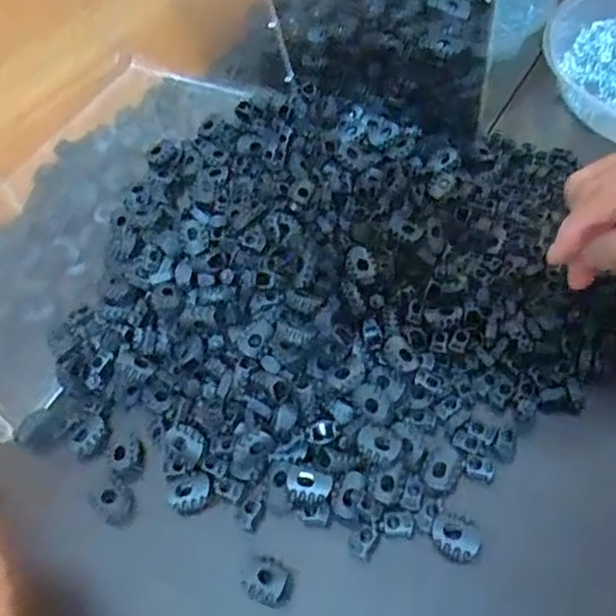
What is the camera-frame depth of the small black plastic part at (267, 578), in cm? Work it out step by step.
Edge pixels: (267, 556), (268, 607)
True size across the line of sight ≈ 2.3 cm
Apparent size = √((268 − 267)² + (607 − 556)²) = 51 px
Focal length ≈ 600 px
Distance = focal length × true size / apparent size = 600 × 2.3 / 51 = 27.1 cm
